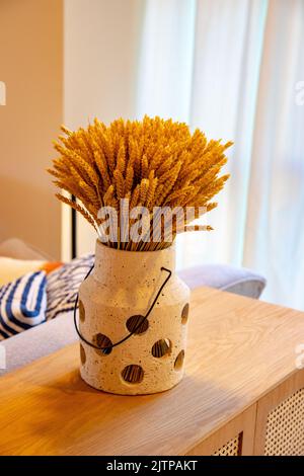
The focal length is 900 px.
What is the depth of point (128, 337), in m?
1.665
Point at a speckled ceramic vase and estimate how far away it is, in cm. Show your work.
Pixel: (126, 313)
Opposite edges: (132, 252), (132, 394)
Apparent span = 394 - 252 = 142 px
Physical span ≈ 26.7 cm
Distance = focal length * physical span / apparent span = 900 * 26.7 / 142 = 169.2 cm
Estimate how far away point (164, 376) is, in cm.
171.1
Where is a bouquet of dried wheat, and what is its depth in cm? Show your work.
Pixel: (140, 175)
Opposite edges: (49, 169), (225, 179)
Apparent span = sqrt((225 - 49)^2 + (179 - 169)^2) = 176 px
Physical span ≈ 32.1 cm
Distance = focal length * physical span / apparent span = 900 * 32.1 / 176 = 164.1 cm
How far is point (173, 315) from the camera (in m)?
1.698
